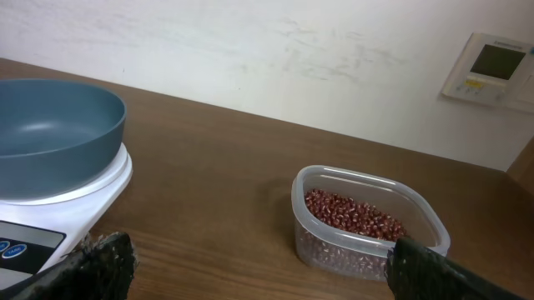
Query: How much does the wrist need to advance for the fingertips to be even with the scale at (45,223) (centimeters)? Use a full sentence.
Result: Measured along the approach axis, the fingertips are short of the scale at (45,223) by 12.5 cm.
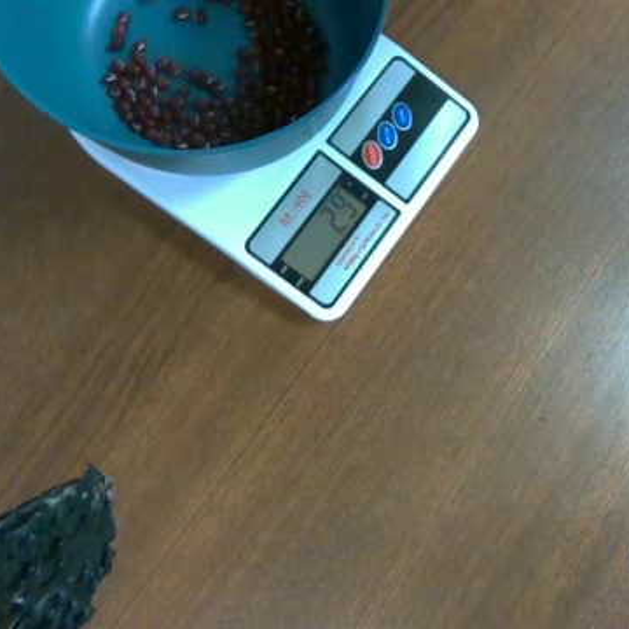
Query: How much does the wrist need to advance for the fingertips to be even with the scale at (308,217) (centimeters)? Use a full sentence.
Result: Measured along the approach axis, the fingertips are short of the scale at (308,217) by 22.3 cm.
